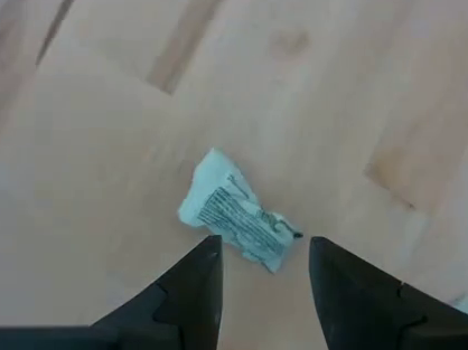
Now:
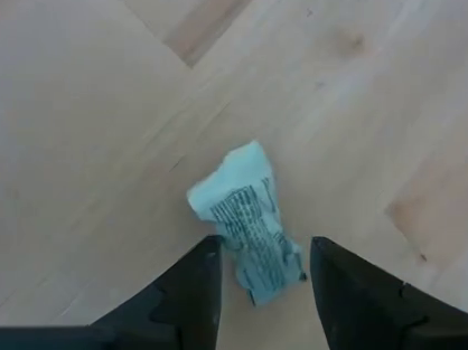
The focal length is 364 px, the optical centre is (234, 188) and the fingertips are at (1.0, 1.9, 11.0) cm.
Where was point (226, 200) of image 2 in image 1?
[206, 206]
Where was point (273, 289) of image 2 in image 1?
[277, 253]
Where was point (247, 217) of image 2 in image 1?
[228, 211]
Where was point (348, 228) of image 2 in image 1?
[332, 194]
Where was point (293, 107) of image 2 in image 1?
[258, 106]
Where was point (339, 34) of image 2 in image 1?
[284, 36]
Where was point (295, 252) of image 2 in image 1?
[279, 220]
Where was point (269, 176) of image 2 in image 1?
[234, 173]
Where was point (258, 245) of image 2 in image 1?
[246, 228]
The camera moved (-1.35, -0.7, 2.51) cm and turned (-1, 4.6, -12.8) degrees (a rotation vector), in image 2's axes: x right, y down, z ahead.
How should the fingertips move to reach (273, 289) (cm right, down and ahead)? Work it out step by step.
In image 1: (277, 253)
Lens distortion: small
Without the rotation = (277, 253) rotated by (1, -4.6, 12.8) degrees = (233, 251)
Parallax in x = 233 - 273 = -40 px
Pixels from centre = 233 - 234 = -1 px
Depth = (focal length * move right - pixels from centre * move ahead) / parallax = (364 * (-1.35) - (-1) * 2.51) / (-40) = (-491.4 - (-2.51)) / (-40) = -488.89 / (-40) = 12.2 cm
Right of the camera = (x - centre x) * depth / focal length = (273 - 234) * 12.2 / 364 = 1.3 cm
Down from the camera = (y - centre y) * depth / focal length = (289 - 188) * 12.2 / 364 = 3.4 cm
From the fingertips = (right, down, depth) - fingertips = (1.3, 3.4, 12.2) - (1.0, 1.9, 11.0) = (0.3, 1.5, 1.2) cm
Is that point where the fingertips would close? no
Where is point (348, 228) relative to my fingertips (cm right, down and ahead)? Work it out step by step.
In image 1: (332, 194)
Lens distortion: small
Without the rotation = (332, 194) rotated by (1, -4.6, 12.8) degrees = (298, 206)
Parallax in x = 298 - 348 = -50 px
Pixels from centre = 298 - 234 = 64 px
Depth = (focal length * move right - pixels from centre * move ahead) / parallax = (364 * (-1.35) - 64 * 2.51) / (-50) = (-491.4 - 160.64) / (-50) = -652.04 / (-50) = 13.0 cm
Right of the camera = (x - centre x) * depth / focal length = (348 - 234) * 13.0 / 364 = 4.1 cm
Down from the camera = (y - centre y) * depth / focal length = (228 - 188) * 13.0 / 364 = 1.4 cm
From the fingertips = (right, down, depth) - fingertips = (4.1, 1.4, 13.0) - (1.0, 1.9, 11.0) = (3.1, -0.5, 2.0) cm
Is that point where the fingertips would close? no
